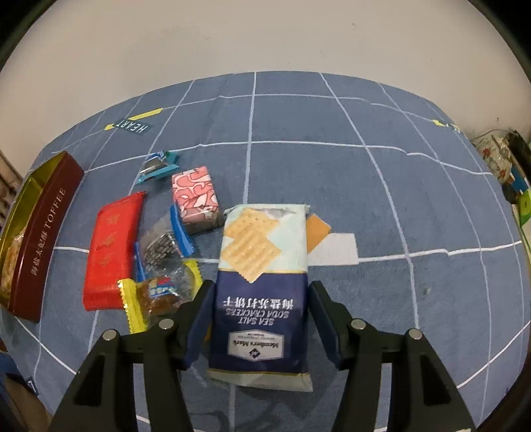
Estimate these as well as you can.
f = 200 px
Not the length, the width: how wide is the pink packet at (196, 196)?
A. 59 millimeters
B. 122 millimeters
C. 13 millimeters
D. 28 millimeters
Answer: D
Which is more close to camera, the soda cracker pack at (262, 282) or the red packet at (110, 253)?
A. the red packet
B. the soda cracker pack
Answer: B
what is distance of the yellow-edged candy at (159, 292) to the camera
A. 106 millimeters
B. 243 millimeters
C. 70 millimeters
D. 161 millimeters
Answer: A
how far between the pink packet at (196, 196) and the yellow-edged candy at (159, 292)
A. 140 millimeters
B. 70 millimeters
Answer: B
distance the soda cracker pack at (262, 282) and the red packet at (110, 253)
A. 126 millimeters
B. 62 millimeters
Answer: A
